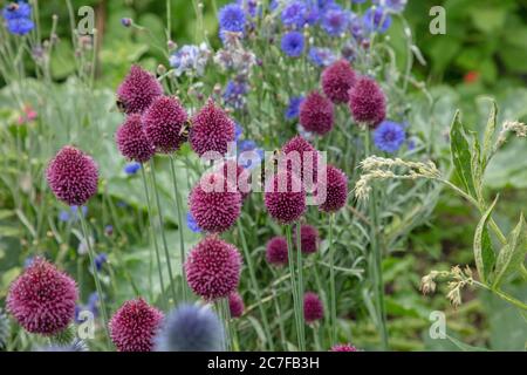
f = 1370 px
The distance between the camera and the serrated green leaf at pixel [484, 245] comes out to 32.1 inches.
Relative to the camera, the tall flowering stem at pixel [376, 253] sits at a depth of 38.8 inches.
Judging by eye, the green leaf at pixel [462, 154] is 33.3 inches from the camera.
